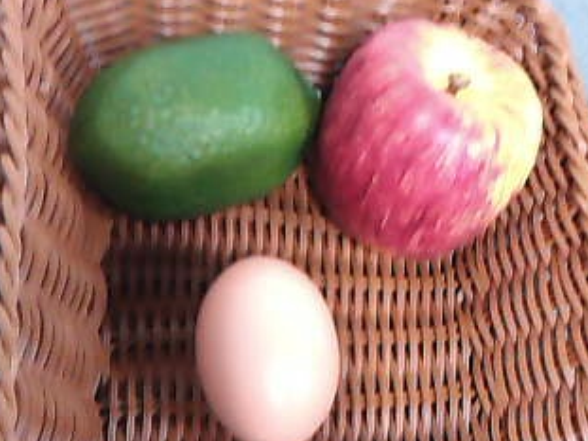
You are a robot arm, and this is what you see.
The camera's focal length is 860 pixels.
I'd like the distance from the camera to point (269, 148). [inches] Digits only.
10.8

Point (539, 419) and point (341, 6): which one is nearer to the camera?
point (539, 419)

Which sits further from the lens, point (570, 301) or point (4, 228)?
point (570, 301)

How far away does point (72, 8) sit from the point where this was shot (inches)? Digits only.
11.6

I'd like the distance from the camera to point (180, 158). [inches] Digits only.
10.2

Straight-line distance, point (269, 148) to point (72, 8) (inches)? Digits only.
3.2

